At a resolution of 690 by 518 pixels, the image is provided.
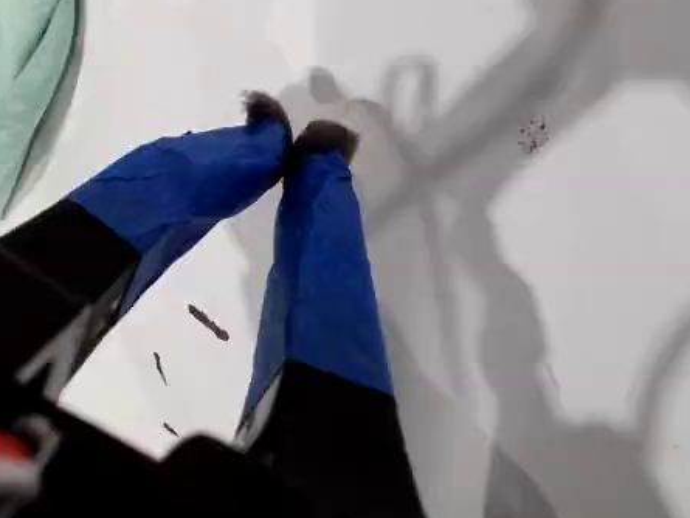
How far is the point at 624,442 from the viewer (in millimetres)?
158

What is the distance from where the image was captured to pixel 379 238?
0.176 meters

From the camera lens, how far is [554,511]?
0.169m

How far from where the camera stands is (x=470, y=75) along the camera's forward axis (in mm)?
155

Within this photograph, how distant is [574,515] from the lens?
167mm

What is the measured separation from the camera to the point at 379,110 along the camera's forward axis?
167 mm

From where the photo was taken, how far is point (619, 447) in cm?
15.8

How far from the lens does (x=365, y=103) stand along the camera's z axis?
0.169m

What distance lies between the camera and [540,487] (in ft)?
0.556
